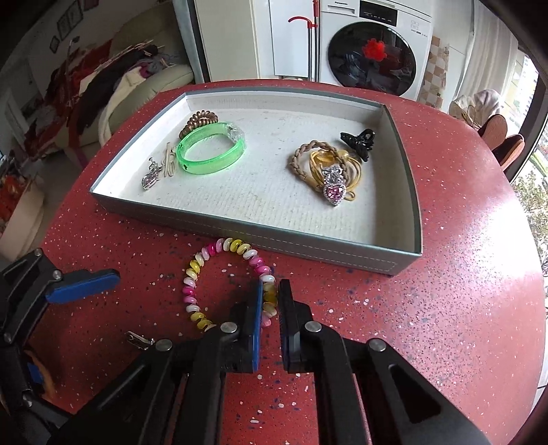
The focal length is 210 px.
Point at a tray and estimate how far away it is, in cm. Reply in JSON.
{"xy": [256, 201], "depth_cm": 17.0}
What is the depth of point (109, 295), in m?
0.14
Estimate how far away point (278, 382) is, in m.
0.10
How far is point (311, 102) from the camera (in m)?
0.23
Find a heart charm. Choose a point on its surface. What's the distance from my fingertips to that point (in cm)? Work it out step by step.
Where the fingertips would meet: pixel (270, 292), depth ≈ 12.9 cm
Heart charm: pixel (334, 193), depth ≈ 15.6 cm
Forward = object depth - fingertip depth = 15.6 - 12.9 = 2.7 cm
Right of the fingertips ≈ 5.0 cm
Down from the fingertips ≈ -6.8 cm
Distance = sqrt(forward^2 + right^2 + down^2) = sqrt(2.7^2 + 5.0^2 + (-6.8)^2) = 8.9 cm
